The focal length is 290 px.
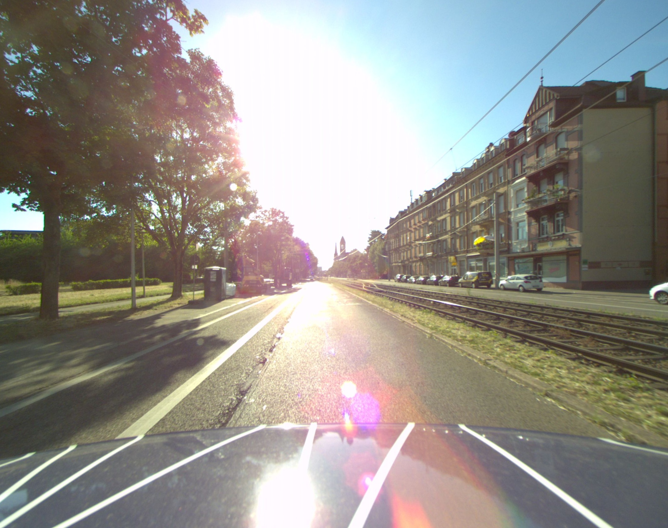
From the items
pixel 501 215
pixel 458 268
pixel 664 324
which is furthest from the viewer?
pixel 458 268

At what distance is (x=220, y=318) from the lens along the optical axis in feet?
39.8

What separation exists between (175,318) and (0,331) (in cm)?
507

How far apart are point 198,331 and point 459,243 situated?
44049 millimetres

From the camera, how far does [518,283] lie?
26.6 metres

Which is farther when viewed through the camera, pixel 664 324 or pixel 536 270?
pixel 536 270

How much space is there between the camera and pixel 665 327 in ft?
29.8

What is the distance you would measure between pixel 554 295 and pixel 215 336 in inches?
1014

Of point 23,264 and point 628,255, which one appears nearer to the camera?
point 628,255

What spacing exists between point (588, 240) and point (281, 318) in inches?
1078

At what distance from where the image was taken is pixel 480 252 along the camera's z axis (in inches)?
1526

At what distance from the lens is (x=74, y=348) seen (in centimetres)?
667

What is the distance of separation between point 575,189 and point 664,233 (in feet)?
24.7

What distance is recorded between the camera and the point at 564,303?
17293 millimetres

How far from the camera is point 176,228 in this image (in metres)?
17.9

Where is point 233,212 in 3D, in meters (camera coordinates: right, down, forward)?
(-7.18, -3.57, 19.92)

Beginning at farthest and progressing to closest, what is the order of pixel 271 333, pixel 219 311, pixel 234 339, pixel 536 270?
pixel 536 270
pixel 219 311
pixel 271 333
pixel 234 339

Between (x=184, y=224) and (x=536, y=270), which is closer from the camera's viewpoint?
(x=184, y=224)

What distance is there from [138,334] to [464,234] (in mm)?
44653

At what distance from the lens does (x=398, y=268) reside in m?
79.9

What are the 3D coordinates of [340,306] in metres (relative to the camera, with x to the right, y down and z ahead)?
(0.28, 2.31, 15.40)

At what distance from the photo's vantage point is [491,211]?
127 feet

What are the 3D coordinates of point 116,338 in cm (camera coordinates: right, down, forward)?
(-633, 217, 782)
